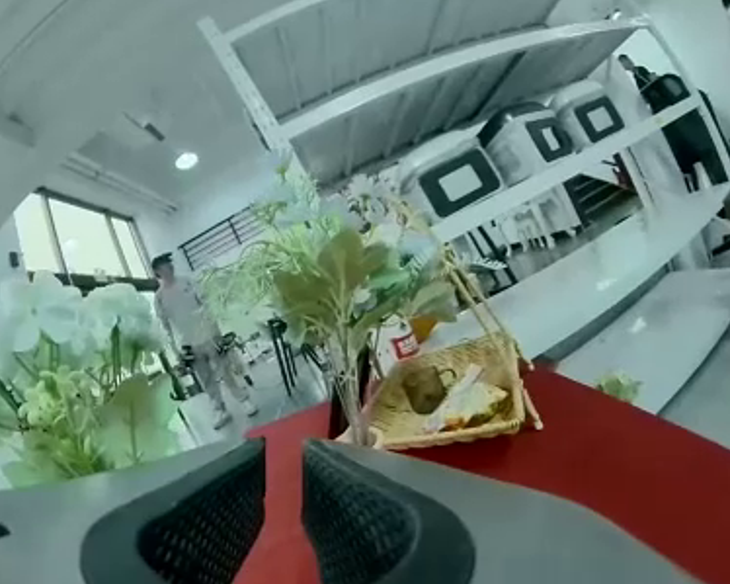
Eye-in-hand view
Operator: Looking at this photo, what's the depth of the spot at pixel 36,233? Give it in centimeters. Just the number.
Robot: 254.0
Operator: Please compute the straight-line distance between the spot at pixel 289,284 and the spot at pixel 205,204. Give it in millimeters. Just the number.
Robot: 7111
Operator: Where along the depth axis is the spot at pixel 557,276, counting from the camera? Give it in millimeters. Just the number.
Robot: 1302
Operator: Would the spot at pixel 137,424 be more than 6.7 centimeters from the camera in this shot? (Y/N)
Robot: Y.
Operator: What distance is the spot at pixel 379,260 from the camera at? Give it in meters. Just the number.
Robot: 0.213
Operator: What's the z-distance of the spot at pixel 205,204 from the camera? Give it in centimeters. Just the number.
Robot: 600.3
